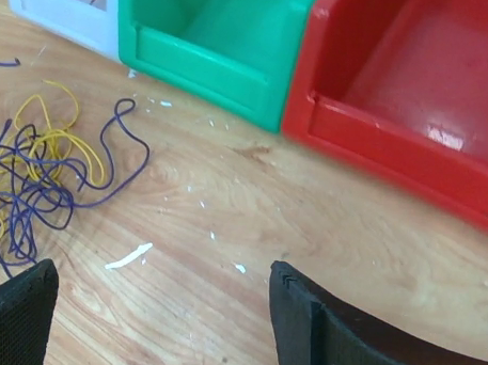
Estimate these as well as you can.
Q1. Toward which side of the frame must the white plastic bin at pixel (78, 16) be moved to get to the red plastic bin at pixel (465, 88)? Say left or right.
A1. right

Q2. Which way — left or right — should the gripper slide to avoid the green plastic bin at pixel (214, 14)?
A2. left

Q3. Against the red plastic bin at pixel (465, 88), is the white plastic bin at pixel (78, 16) down or up in the picture?
A3. up

Q4. If the robot picked up the green plastic bin at pixel (214, 14) and carried it over to the red plastic bin at pixel (465, 88), would it move up or down in the image?
A4. down

